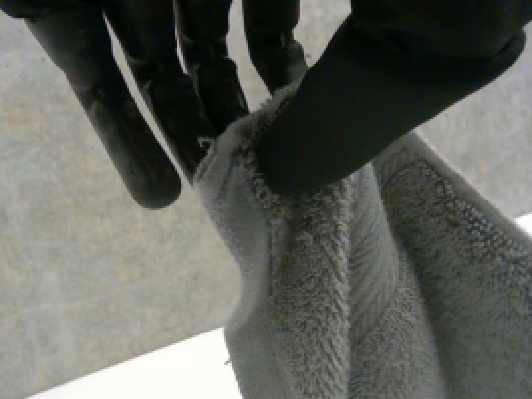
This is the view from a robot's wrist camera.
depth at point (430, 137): 76.2 centimetres
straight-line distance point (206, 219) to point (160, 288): 13.6 centimetres
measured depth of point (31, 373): 56.2 centimetres
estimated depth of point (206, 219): 62.7 centimetres
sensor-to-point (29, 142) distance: 52.8 centimetres
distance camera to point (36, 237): 54.5 centimetres
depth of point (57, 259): 55.8 centimetres
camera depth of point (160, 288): 61.4 centimetres
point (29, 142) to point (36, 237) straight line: 14.1 centimetres
